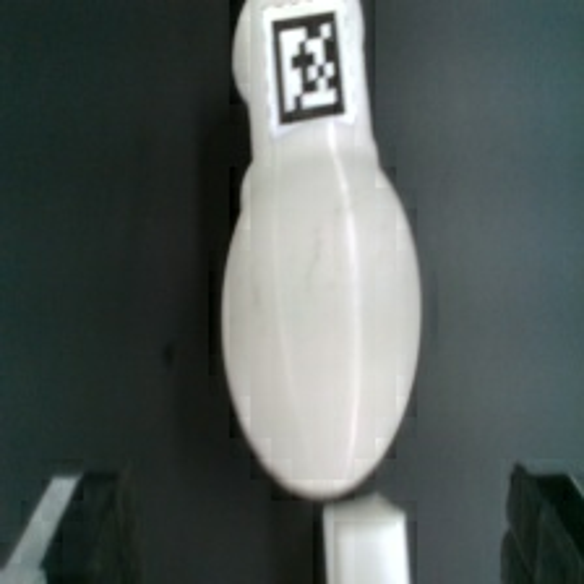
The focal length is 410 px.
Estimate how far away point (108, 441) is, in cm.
14.8
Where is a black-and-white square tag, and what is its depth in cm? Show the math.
Position in the image: (306, 58)
Edges: (276, 71), (339, 65)
Apparent span = √((339 - 276)² + (71 - 65)²) = 63 px
True span ≈ 1.8 cm
Depth = focal length · true span / apparent span = 410 · 1.8 / 63 = 11.7 cm
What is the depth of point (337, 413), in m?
0.11
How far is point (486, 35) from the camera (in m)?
0.17
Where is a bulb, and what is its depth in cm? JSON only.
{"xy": [321, 288], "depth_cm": 10.4}
